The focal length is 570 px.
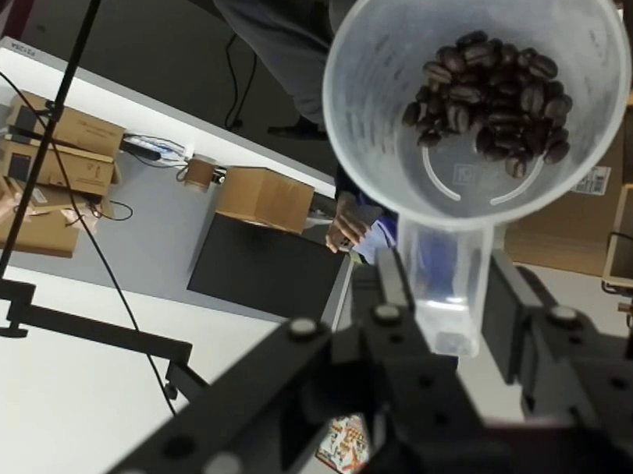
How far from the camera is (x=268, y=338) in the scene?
11.9cm

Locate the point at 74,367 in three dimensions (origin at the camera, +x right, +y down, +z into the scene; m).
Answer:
(-0.855, 0.462, 2.063)

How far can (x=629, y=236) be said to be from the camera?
1.760 meters

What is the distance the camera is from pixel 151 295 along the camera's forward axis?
211.1 cm

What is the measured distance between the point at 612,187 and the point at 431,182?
6.384 feet

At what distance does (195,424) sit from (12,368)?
213.2 centimetres

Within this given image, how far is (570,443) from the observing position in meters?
0.092

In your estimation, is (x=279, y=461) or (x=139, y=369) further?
(x=139, y=369)

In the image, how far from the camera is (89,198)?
1709 mm

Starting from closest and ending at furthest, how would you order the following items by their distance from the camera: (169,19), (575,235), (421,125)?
1. (421,125)
2. (575,235)
3. (169,19)

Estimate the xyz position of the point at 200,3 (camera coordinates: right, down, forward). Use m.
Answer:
(-0.510, -1.029, 2.508)

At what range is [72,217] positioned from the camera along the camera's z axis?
5.671ft

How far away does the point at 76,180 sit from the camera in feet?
5.476

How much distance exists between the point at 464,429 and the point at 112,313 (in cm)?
205.9

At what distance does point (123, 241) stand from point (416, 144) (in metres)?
1.971

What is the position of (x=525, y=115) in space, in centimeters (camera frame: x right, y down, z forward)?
(6.0, -3.5, 16.2)

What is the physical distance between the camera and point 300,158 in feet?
6.474

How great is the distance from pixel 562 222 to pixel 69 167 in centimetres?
161.7

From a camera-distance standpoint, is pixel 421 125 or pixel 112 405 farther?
pixel 112 405

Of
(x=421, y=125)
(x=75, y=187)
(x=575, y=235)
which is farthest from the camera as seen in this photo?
(x=575, y=235)

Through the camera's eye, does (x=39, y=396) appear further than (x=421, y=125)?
Yes

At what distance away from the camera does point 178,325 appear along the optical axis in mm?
2218

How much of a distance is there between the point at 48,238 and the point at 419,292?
173.2 cm
